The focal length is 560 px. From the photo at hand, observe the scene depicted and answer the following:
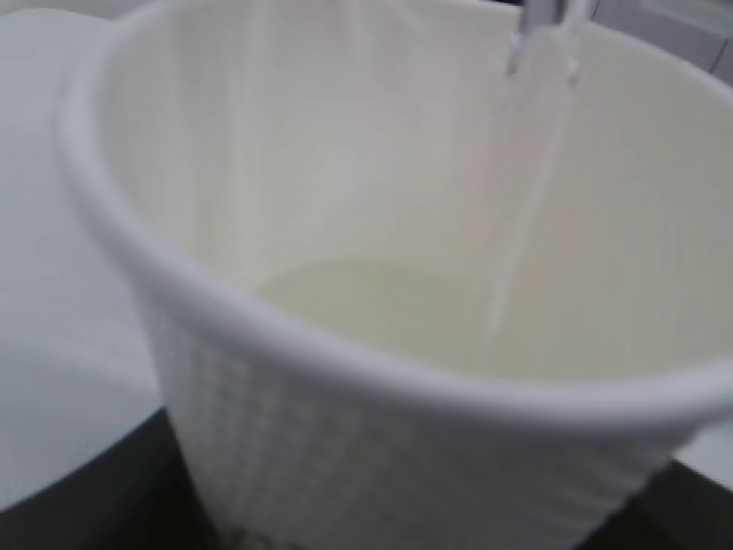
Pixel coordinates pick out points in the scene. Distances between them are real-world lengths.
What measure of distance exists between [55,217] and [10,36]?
0.267 m

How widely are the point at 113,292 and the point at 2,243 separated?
0.203ft

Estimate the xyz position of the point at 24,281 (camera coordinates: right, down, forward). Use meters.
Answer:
(-0.153, 0.011, 0.255)

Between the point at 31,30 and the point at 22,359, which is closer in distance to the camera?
the point at 22,359

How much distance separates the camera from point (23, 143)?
0.348m

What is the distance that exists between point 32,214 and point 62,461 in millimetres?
150

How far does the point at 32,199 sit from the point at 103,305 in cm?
9.3

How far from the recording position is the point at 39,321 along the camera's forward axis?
23.9 cm

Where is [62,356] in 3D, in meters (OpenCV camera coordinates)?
(-0.121, 0.040, 0.227)

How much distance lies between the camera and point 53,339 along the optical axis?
233 mm

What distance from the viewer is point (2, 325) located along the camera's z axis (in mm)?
234

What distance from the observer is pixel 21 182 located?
1.029ft

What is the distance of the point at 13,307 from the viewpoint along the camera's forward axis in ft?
0.795

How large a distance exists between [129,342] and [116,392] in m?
0.026

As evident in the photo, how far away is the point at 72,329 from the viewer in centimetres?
23.9

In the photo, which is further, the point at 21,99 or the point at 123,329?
the point at 21,99

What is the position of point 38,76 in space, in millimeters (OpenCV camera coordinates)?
(-242, -133, 419)

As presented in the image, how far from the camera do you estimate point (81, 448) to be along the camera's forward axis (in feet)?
0.646

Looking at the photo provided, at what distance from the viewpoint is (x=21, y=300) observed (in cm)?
24.6

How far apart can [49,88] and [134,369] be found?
0.921 feet
